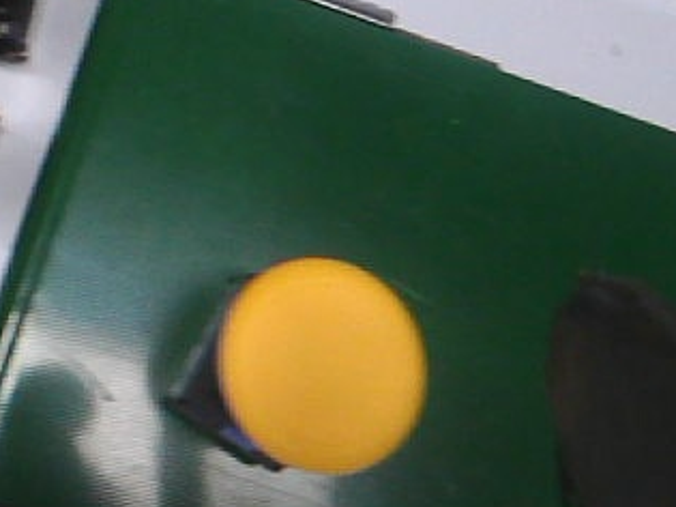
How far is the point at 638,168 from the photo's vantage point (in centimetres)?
30.1

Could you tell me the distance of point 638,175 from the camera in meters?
0.301

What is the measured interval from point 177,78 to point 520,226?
0.100 m

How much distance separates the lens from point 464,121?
29.0 centimetres

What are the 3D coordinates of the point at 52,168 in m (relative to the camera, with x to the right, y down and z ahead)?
(-0.072, -0.021, 0.262)

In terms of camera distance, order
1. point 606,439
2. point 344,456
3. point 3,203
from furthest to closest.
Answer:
point 3,203, point 344,456, point 606,439

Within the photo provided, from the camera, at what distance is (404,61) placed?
0.942 feet

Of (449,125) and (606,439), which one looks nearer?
(606,439)

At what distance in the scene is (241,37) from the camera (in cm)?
27.6

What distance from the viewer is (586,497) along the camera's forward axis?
0.379 feet

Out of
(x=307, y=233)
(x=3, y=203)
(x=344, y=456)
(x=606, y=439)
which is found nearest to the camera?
(x=606, y=439)

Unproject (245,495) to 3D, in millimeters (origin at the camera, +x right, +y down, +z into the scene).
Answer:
(-23, 57, 263)

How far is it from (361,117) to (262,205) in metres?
0.037

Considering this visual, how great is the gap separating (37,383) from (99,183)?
0.165 feet

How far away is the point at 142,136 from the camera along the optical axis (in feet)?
0.874

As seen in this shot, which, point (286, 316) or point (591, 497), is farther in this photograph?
point (286, 316)

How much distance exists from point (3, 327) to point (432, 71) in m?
0.131

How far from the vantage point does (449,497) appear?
0.276 metres

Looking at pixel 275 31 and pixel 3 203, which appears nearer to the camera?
pixel 275 31

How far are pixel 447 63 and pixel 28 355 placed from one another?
0.443 feet

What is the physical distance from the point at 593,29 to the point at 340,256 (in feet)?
0.520

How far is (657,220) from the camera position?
30.0cm

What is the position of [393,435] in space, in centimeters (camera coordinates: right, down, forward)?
(1.0, 3.3, 20.3)
